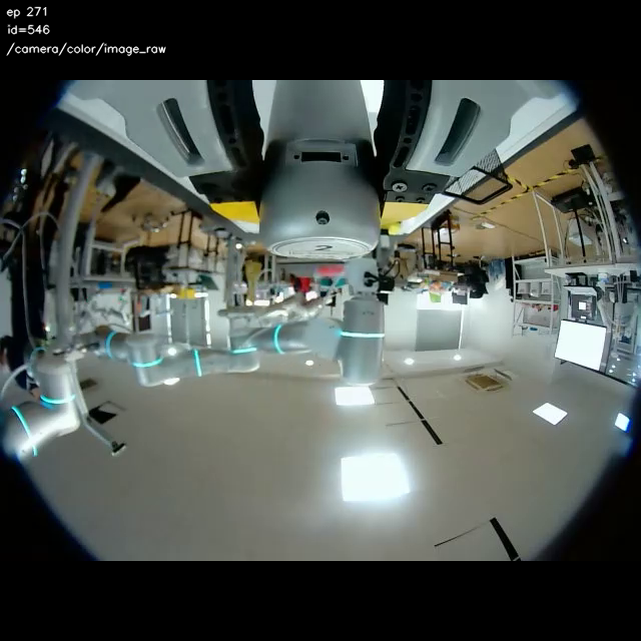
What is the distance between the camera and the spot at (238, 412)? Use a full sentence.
The range from the camera to the spot at (238, 412) is 9.0 ft.

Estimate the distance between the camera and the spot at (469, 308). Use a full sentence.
The spot at (469, 308) sits 15.7 ft from the camera.

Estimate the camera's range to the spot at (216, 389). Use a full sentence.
The range from the camera to the spot at (216, 389) is 11.2 ft.

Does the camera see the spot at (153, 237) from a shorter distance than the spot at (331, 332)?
no

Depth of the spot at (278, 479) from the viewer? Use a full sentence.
From the viewpoint of this photo, the spot at (278, 479) is 5.0 ft away.

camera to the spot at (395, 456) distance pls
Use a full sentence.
From the lens, the spot at (395, 456) is about 5.5 ft away.

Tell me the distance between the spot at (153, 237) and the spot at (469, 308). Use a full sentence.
The Euclidean distance from the spot at (153, 237) to the spot at (469, 308) measures 24.0 ft.

